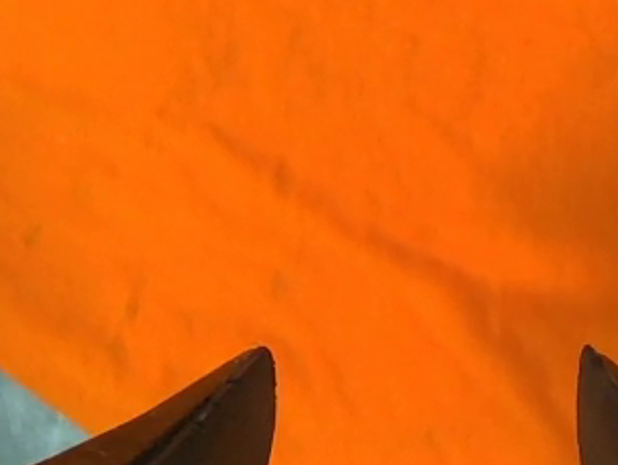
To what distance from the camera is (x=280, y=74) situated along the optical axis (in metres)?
0.21

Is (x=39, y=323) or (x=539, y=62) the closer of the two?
(x=539, y=62)

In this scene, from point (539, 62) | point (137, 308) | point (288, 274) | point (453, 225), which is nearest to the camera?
point (539, 62)

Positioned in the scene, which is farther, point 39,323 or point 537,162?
point 39,323

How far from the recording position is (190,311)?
0.824 feet

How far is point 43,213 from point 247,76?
0.10 meters

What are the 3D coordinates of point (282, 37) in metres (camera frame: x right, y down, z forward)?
(-0.006, -0.048, 0.204)

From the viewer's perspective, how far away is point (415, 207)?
0.20 m

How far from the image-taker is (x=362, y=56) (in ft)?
0.63

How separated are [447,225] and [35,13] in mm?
136

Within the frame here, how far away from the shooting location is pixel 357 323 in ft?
0.72

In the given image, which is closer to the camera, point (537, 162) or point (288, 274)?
point (537, 162)

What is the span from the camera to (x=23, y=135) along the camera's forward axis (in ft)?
0.87

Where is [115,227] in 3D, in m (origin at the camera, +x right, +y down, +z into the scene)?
(-0.058, -0.001, 0.257)

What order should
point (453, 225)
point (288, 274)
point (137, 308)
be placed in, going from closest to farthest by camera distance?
point (453, 225)
point (288, 274)
point (137, 308)

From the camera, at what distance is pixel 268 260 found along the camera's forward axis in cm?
22.9

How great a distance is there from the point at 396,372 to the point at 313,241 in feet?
0.14

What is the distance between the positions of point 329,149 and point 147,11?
0.204 ft

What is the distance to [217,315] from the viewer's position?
0.25 metres

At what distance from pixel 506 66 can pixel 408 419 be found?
0.329ft

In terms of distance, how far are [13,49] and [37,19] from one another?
0.050ft

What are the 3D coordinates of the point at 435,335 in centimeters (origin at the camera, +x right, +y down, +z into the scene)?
(3.3, 2.7, 20.6)

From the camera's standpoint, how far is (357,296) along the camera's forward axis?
21.6 cm
